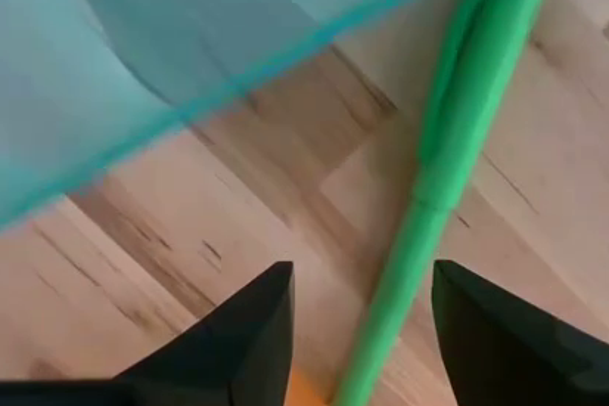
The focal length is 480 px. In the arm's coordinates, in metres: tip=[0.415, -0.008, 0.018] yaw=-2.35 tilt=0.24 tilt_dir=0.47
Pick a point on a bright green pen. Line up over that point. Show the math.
Bright green pen: pixel (434, 198)
Where the gripper would land: (384, 243)
Error right in the image ≈ 0.012 m
Error up in the image ≈ 0.015 m
Image right, in the arm's axes = (cos(yaw), sin(yaw)) = (cos(-2.35), sin(-2.35)) = (-0.703, -0.711)
Image up, in the arm's axes = (-sin(yaw), cos(yaw)) = (0.711, -0.703)
Move = error right * image right + error up * image up = 0.012 * (-0.703, -0.711) + 0.015 * (0.711, -0.703) = (0.002, -0.019) m
New position = tip + move = (0.415, -0.008) + (0.002, -0.019) = (0.417, -0.027) m
Distance to move = sqrt(0.002^2 + (-0.019)^2) = 0.019 m
Already lined up (within 0.02 m)? 0.019 < 0.02, so yes
